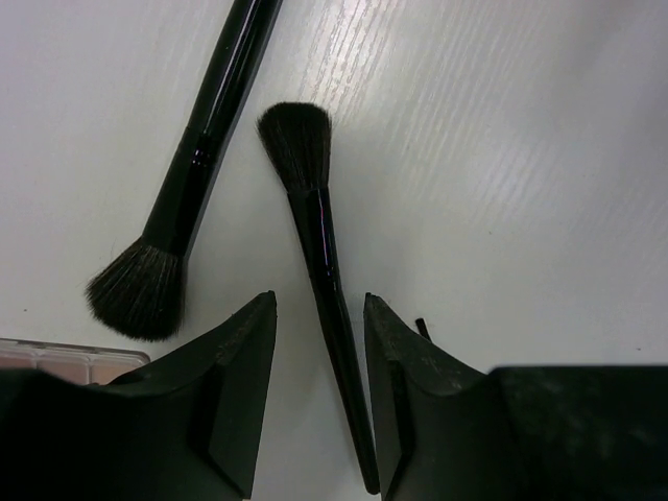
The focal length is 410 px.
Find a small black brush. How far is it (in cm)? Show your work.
Location: (136, 296)
Opposite edges: (125, 334), (214, 49)
Size in the image = √((214 − 125)² + (334 − 49)²) = 299 px
Real size ≈ 11.2 cm
Distance = focal length × real size / size in the image = 410 × 11.2 / 299 = 15.4 cm
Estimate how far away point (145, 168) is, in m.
0.153
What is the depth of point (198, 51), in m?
0.145
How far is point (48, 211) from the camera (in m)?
0.155
